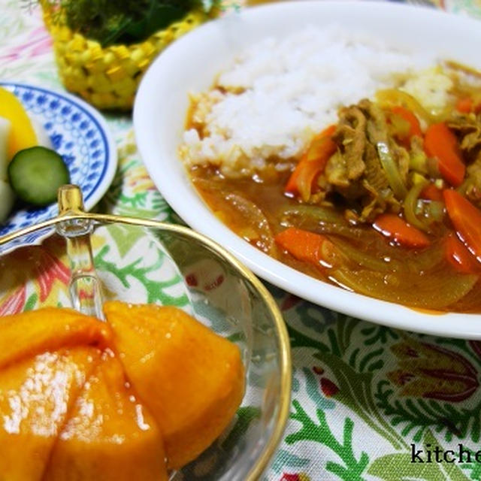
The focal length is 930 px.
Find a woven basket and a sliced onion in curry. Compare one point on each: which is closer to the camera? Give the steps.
Woven basket: at (109, 62), depth ≈ 48.6 cm
Sliced onion in curry: at (407, 287), depth ≈ 39.0 cm
Compare the depths: 39.0 < 48.6
Answer: sliced onion in curry
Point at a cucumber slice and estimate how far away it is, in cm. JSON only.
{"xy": [37, 175], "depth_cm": 42.9}
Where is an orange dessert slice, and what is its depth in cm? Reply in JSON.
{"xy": [179, 373], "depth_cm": 30.7}
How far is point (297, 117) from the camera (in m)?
0.478
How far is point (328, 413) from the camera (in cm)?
36.4
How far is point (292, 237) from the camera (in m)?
0.407
